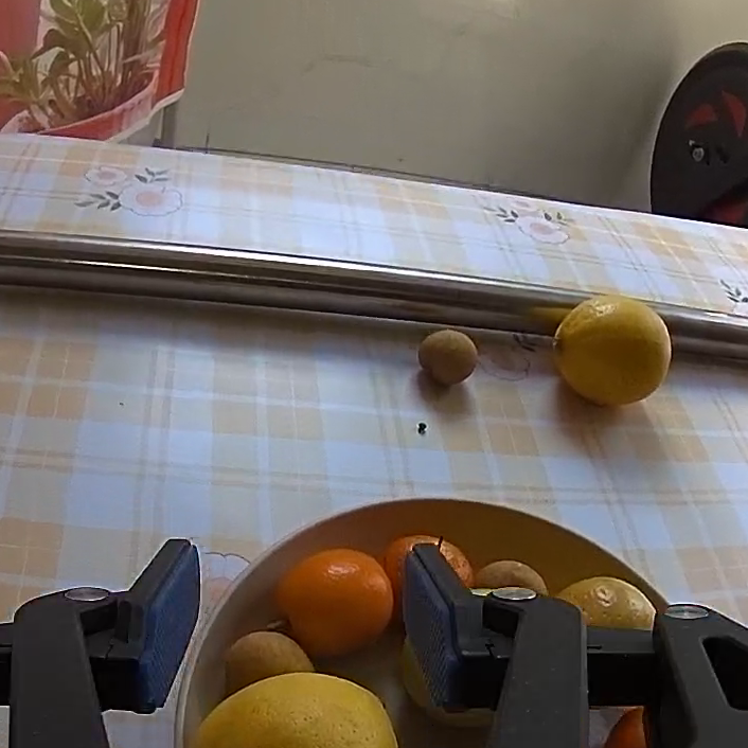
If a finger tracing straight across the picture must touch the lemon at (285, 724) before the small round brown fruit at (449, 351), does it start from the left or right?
left
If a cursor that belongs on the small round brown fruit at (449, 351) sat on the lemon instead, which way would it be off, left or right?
left
